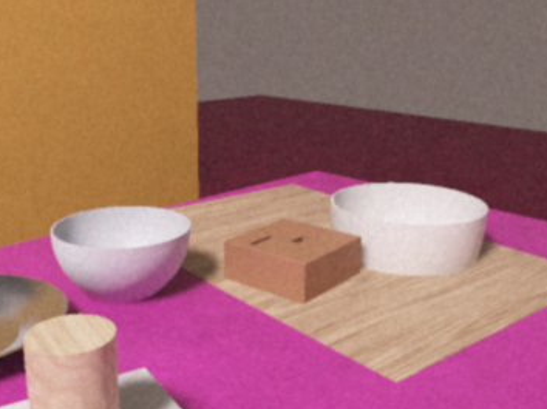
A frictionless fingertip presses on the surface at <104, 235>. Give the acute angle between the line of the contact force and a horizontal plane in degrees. 20
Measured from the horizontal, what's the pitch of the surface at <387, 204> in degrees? 84
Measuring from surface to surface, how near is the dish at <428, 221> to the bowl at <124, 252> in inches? 5.4
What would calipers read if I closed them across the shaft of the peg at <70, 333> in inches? 1.6
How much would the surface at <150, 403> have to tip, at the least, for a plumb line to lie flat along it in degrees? 90
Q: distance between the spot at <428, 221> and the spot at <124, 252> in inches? 13.3
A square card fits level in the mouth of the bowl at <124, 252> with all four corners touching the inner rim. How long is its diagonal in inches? 4.1
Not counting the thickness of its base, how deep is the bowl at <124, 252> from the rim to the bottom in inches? 1.8
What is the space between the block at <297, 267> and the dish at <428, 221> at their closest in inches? 0.3
